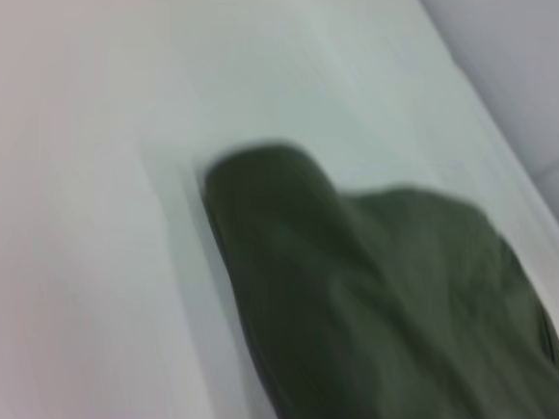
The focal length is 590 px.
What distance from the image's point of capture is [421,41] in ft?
2.68

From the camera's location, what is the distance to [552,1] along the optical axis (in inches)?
34.56

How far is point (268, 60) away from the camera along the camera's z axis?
421 mm

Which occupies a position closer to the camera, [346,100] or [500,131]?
[346,100]

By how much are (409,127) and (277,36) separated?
0.18 m

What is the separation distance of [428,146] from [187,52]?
31.5cm

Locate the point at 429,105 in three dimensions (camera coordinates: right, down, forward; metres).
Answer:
(0.170, -0.119, 0.673)

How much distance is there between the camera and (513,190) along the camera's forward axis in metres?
0.75

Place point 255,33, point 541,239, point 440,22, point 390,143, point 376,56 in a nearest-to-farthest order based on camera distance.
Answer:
1. point 255,33
2. point 390,143
3. point 376,56
4. point 541,239
5. point 440,22

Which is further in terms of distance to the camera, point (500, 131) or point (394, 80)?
point (500, 131)

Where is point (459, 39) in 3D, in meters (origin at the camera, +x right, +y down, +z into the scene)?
(0.289, -0.275, 0.956)

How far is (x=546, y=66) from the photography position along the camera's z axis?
885mm

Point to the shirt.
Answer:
(385, 303)

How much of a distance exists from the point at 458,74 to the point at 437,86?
0.505 ft

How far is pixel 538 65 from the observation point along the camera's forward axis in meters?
0.89

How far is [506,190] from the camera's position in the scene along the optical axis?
0.72 meters

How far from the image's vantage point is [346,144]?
17.41 inches

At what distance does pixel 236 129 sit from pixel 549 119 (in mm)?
691
